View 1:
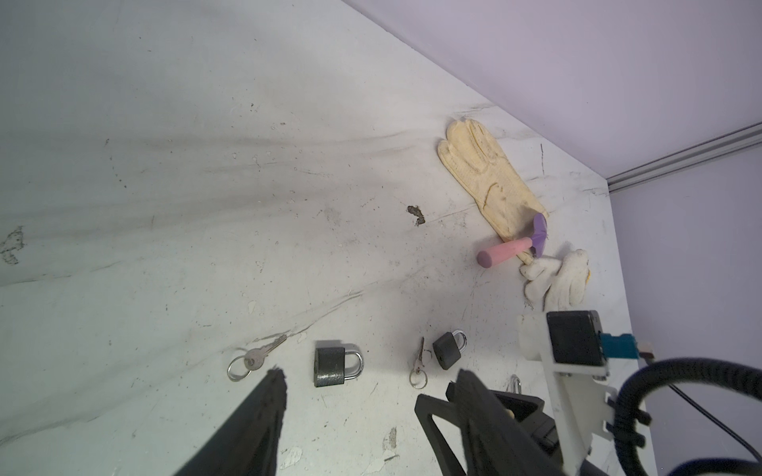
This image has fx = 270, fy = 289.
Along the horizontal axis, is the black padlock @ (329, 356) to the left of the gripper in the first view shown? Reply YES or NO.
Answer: YES
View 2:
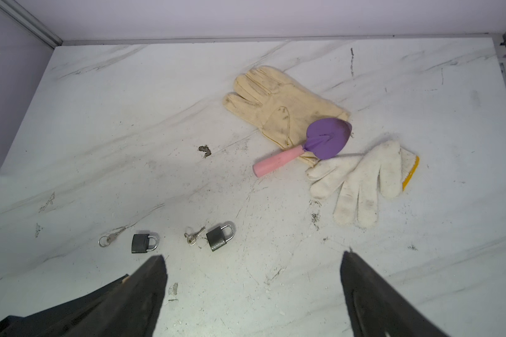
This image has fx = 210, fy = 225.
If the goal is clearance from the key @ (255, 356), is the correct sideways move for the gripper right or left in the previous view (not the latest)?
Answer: right
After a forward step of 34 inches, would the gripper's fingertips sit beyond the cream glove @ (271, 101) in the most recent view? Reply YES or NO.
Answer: YES
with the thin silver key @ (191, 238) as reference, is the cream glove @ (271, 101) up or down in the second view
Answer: up
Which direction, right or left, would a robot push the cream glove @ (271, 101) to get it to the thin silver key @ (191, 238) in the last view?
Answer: left
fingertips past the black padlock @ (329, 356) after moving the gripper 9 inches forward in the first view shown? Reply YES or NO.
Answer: YES
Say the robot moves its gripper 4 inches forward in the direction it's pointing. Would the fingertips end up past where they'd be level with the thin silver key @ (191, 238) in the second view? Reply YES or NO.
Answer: NO
